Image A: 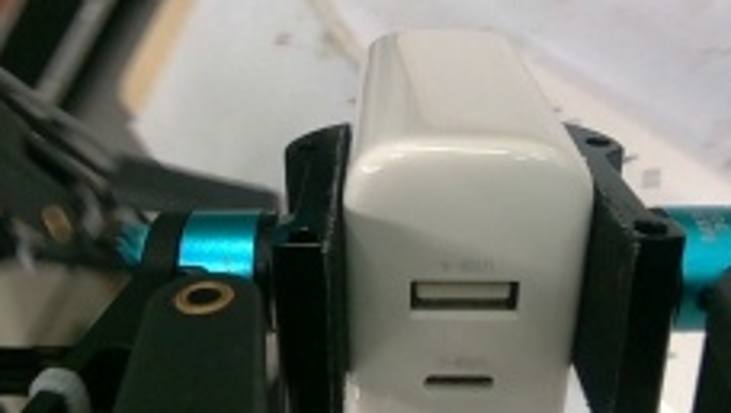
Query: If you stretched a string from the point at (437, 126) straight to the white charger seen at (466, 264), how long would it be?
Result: My estimate is 1.7 cm.
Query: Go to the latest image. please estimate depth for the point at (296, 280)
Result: Close to 7.9 cm.
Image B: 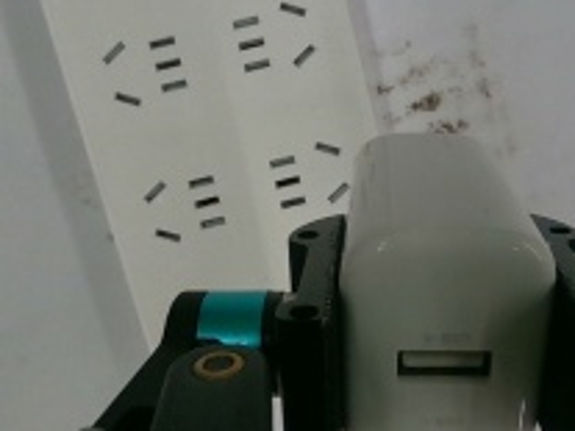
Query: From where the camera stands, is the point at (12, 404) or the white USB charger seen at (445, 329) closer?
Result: Should be the white USB charger seen at (445, 329).
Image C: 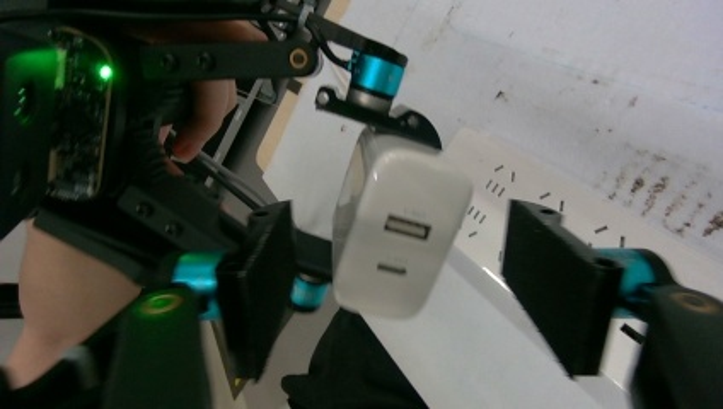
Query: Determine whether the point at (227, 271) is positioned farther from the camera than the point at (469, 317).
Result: No.
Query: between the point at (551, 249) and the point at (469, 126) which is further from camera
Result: I think the point at (469, 126).
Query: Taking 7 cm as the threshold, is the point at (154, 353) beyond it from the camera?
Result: No.
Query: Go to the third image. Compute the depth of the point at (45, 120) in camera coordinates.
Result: Estimated at 10.4 cm.
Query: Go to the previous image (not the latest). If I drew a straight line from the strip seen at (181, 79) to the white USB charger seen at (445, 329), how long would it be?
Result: Roughly 12.8 cm.
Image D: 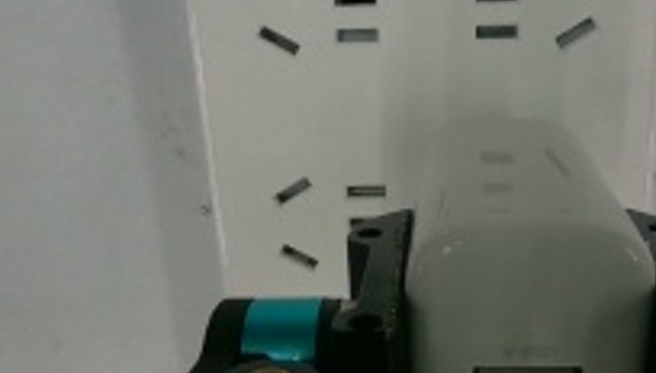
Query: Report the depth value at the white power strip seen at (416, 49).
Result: 12.8 cm.
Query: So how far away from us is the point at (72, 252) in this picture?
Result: Maybe 18.2 cm.
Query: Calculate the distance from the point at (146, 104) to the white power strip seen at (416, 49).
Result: I get 7.0 cm.
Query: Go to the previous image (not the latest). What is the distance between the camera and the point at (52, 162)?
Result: Depth: 11.3 cm.
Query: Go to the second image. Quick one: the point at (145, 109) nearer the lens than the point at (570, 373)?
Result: No.
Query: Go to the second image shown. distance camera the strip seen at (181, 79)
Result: That's 18.4 cm.
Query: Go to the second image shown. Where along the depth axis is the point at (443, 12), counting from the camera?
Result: The camera is 20.4 cm from the point at (443, 12).
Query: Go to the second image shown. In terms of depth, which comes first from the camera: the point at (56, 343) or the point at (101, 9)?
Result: The point at (101, 9), it seems.
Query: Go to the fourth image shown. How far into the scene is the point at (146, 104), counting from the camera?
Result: 16.8 cm from the camera.
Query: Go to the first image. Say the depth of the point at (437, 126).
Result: I'd estimate 8.2 cm.
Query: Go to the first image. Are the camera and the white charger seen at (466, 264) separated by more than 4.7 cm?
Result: Yes.
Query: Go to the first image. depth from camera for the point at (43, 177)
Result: I'd estimate 15.5 cm.
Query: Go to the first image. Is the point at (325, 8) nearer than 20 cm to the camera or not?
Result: No.
